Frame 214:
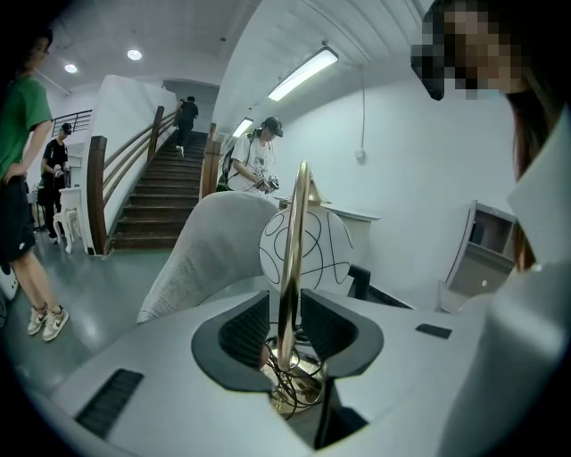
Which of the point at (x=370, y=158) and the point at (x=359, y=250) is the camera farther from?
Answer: The point at (x=370, y=158)
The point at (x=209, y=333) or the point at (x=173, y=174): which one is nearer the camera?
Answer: The point at (x=209, y=333)
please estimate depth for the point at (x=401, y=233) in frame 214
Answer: 911 millimetres
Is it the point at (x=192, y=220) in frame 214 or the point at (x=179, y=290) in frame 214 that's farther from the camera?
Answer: The point at (x=192, y=220) in frame 214
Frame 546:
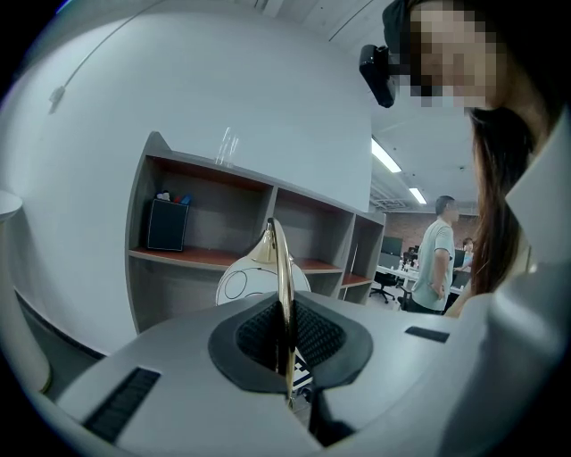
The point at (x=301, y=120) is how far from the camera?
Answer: 482 millimetres
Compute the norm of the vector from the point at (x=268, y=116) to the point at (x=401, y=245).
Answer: 2851 millimetres
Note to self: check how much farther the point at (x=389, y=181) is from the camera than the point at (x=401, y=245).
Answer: 923 millimetres
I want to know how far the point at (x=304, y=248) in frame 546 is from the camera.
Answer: 521 millimetres
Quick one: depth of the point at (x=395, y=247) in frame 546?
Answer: 2119 millimetres
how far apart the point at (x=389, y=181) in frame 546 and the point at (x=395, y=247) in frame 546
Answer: 1906 millimetres
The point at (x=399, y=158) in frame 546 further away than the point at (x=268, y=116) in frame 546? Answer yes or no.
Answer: Yes
